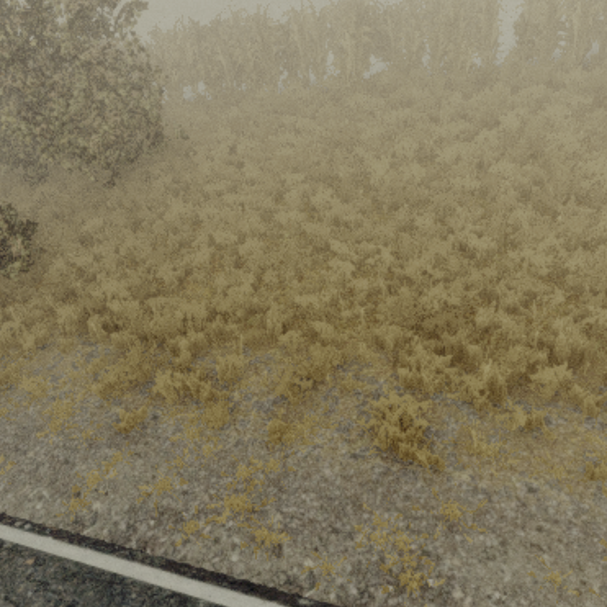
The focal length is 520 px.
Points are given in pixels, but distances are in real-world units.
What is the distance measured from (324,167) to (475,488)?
25.8 ft

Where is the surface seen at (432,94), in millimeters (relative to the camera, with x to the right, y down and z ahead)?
(2984, -4944, 13214)

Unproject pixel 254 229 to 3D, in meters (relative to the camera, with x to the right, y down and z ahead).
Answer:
(-1.04, -1.45, 10.57)

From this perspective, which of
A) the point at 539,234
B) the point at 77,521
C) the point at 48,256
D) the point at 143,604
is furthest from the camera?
the point at 48,256

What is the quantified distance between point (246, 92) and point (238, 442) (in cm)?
1210

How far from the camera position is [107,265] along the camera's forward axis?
1015 centimetres

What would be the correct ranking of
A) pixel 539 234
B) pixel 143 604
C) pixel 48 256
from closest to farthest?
pixel 143 604, pixel 539 234, pixel 48 256

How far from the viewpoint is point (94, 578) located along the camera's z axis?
5.72 meters

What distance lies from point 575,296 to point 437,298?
203 centimetres

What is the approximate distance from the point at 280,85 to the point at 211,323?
1060 cm

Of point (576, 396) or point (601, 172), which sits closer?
point (576, 396)

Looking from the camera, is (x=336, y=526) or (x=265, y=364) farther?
(x=265, y=364)

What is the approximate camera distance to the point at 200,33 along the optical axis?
1779 cm

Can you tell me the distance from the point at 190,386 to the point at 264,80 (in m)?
11.5

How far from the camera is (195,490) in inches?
259

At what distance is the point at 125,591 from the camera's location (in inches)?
219

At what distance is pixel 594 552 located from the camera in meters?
5.50

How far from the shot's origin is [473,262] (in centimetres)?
870

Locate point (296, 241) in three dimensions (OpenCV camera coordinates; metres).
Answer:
(-0.17, -1.09, 9.53)

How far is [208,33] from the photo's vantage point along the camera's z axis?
698 inches

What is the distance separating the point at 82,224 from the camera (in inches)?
463

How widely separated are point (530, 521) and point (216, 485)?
3612 mm
